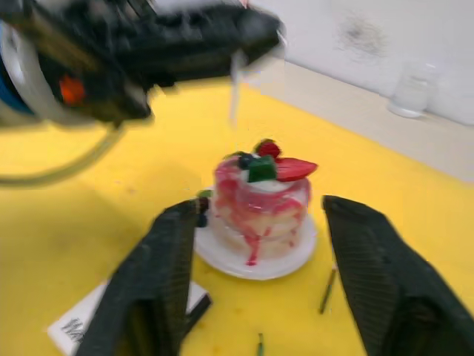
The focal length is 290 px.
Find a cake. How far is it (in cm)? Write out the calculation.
Position in the image: (261, 198)
Edge pixels: (246, 263), (272, 141)
Apparent size = √((272 - 246)² + (263 - 141)²) = 125 px
Real size ≈ 10.0 cm
Distance from the camera = focal length × real size / apparent size = 290 × 10.0 / 125 = 23.2 cm
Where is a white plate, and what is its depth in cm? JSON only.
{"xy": [223, 259], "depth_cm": 23.3}
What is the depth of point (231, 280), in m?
0.242
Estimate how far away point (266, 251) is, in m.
0.228
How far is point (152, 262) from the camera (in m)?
0.064
